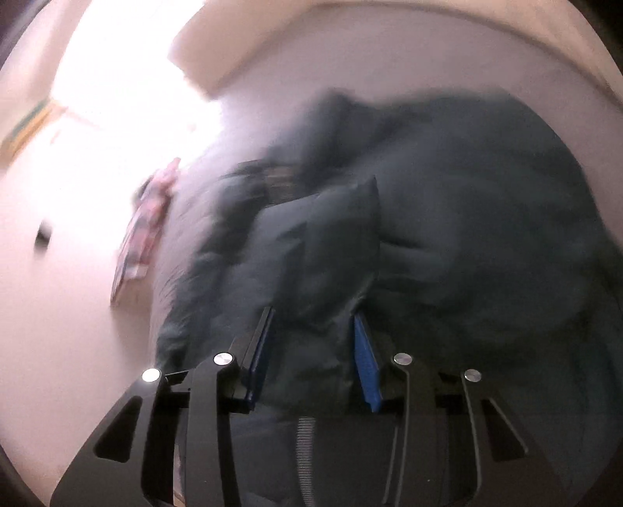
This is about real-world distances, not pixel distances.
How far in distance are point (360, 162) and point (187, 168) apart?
81.8 centimetres

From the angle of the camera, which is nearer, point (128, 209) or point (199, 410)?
point (199, 410)

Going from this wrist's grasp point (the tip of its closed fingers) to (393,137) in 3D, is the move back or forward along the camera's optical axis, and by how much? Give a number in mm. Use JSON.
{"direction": "forward", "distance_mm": 54}

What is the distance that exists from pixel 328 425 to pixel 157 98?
2.868 meters

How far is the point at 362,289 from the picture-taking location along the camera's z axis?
12.5 cm

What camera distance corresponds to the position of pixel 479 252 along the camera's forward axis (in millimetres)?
114

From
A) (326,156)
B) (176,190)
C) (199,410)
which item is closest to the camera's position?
(199,410)

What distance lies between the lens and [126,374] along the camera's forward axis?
114.5 cm

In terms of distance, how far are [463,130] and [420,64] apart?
0.616 ft

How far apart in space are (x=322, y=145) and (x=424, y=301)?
18.1cm

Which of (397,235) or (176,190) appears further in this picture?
(176,190)

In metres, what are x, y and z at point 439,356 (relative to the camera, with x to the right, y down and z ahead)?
(0.070, 0.054, 0.107)

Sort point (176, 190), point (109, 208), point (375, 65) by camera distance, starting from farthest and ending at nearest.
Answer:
1. point (109, 208)
2. point (176, 190)
3. point (375, 65)

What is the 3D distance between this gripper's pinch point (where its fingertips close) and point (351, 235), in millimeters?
57

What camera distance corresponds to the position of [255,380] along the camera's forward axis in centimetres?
7.6

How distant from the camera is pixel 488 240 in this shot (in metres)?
0.112

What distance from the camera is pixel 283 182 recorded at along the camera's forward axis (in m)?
0.257

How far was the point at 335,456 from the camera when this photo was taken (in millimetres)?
121

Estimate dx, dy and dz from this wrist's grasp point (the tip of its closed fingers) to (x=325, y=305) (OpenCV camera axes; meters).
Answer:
(0.008, -0.009, 0.002)

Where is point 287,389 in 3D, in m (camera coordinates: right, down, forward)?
(-0.013, 0.079, 0.128)

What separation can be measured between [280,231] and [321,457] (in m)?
0.166

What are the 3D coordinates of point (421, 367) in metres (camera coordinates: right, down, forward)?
(0.039, 0.039, 0.072)

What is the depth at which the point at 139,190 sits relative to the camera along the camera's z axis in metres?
1.580

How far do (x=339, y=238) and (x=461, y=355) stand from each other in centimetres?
10.0

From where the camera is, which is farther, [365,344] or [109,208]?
[109,208]

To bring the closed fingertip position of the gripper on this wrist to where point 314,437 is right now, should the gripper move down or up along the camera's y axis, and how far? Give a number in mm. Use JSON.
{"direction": "down", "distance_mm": 92}

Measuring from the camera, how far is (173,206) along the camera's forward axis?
2.368 ft
